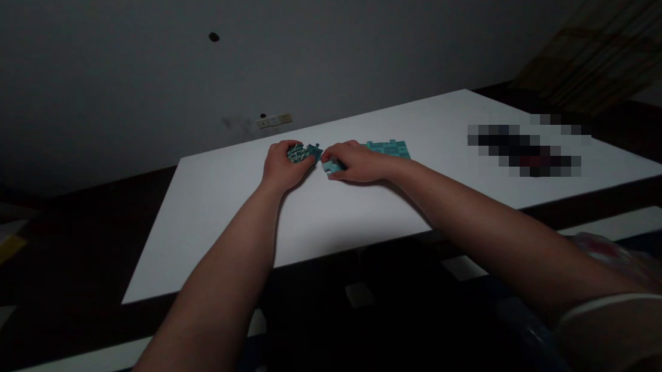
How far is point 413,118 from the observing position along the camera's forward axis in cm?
46.8

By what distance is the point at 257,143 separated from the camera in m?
0.526

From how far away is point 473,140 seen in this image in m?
0.418

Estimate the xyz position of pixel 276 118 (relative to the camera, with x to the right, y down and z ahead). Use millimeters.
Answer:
(-377, -619, 1226)

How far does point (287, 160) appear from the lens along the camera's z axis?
35.4 centimetres

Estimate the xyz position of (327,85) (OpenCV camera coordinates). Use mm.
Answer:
(-24, -851, 1148)

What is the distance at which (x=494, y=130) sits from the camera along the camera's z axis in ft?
1.293

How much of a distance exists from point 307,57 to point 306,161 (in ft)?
3.677

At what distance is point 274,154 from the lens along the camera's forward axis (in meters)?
0.349

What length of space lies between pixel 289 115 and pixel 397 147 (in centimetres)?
106.1

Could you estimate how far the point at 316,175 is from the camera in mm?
402

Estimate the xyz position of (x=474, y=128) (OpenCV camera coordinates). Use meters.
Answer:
(0.309, -0.165, 0.417)

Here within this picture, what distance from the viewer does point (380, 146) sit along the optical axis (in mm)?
434

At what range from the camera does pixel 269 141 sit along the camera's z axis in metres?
0.520

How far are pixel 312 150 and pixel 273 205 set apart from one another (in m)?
0.174
